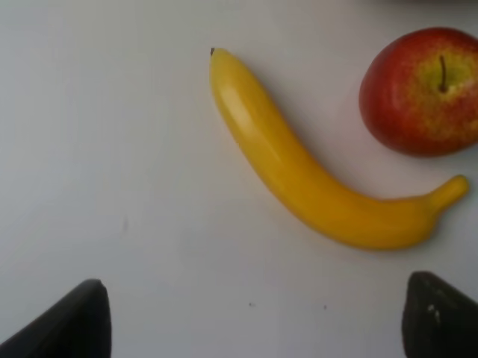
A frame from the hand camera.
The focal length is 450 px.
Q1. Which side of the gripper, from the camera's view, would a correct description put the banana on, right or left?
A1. Right.

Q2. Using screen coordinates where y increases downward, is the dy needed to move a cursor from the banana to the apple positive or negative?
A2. Negative.

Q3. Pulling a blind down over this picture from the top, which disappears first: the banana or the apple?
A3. The apple.

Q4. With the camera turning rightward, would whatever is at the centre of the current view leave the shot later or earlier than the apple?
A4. Earlier.

